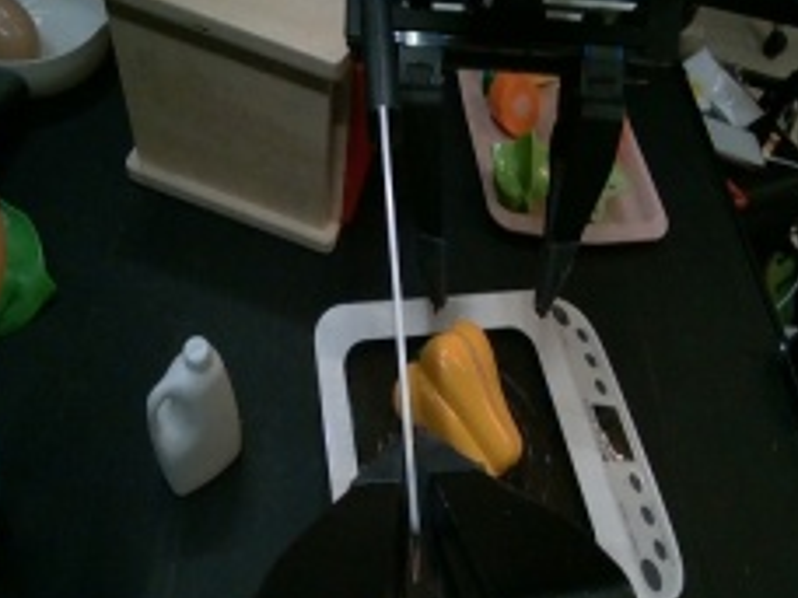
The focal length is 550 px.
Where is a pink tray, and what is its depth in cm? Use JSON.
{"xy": [635, 215], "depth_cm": 40.5}
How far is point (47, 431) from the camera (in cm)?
27.6
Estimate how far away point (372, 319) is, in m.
0.297
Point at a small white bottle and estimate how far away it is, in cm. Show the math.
Position in the image: (190, 410)
Edges: (174, 362), (213, 478)
Size in the image = sqrt((213 - 174)^2 + (478 - 362)^2) = 122 px
True size ≈ 5.3 cm
Distance from the camera = focal length * true size / size in the image = 550 * 5.3 / 122 = 23.9 cm
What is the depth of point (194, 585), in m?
0.254
